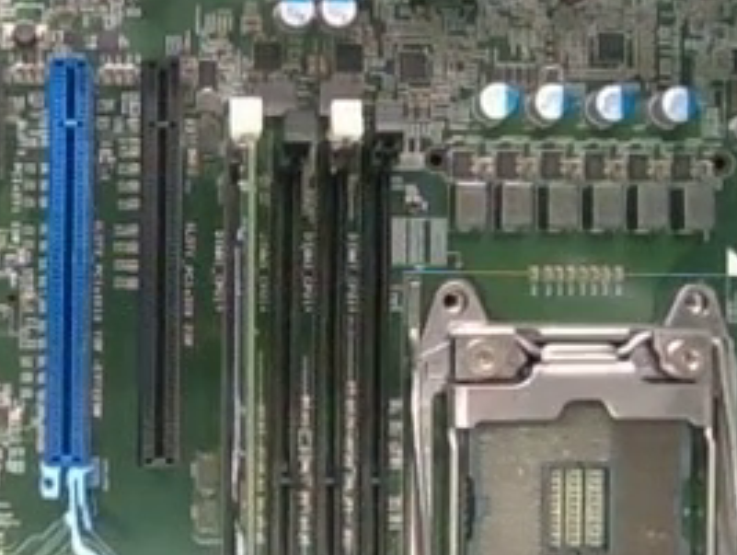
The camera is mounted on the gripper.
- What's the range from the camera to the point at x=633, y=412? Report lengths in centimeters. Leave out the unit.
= 25.5
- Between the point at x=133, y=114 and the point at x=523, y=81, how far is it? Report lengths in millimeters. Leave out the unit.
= 90
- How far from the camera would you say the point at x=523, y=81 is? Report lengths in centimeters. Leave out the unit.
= 25.8
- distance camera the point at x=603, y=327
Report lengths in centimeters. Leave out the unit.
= 25.9
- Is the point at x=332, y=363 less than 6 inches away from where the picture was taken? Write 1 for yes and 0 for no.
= 0
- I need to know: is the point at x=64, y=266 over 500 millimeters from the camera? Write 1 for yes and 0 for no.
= 0
